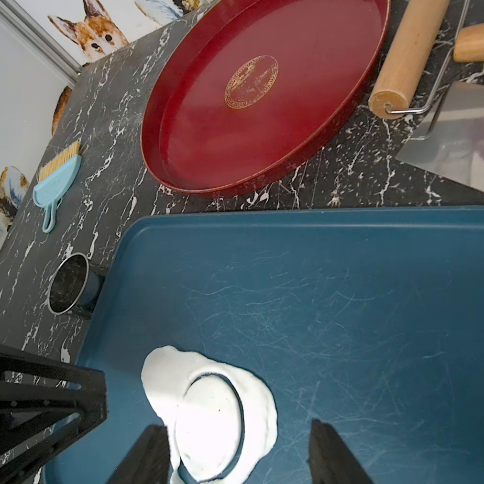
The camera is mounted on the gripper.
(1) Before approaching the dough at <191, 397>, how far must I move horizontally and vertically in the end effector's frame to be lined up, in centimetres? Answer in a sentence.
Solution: The alignment correction needed for the dough at <191, 397> in the gripper's frame is 4.0 centimetres to the left and 12.0 centimetres down.
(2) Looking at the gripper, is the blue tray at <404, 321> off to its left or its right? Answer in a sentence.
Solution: With respect to the fingers, the blue tray at <404, 321> is located on the right.
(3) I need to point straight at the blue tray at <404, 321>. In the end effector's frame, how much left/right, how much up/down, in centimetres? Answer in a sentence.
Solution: In the end effector's frame, pointing the fingers straight at the blue tray at <404, 321> calls for a shift of 10.2 centimetres to the right and 3.5 centimetres down.
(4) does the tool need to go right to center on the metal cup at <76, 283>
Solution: No
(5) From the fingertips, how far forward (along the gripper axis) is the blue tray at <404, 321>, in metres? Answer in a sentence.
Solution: The remaining forward travel before the fingers are even with the blue tray at <404, 321> is 0.101 metres.
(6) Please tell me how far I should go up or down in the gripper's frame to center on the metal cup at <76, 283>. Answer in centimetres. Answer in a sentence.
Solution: For the arm to point straight at the metal cup at <76, 283>, its up/down shift in the gripper frame is 11.1 centimetres down.
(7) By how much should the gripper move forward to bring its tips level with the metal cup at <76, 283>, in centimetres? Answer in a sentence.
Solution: Moving straight along its axis, the tool tip reaches the level of the metal cup at <76, 283> after 26.7 centimetres.
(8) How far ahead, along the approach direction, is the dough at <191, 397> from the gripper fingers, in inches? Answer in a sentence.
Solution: In the pointing direction, the distance still to close between the jaws and the dough at <191, 397> is 4.7 inches.
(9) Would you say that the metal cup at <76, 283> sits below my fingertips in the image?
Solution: No.
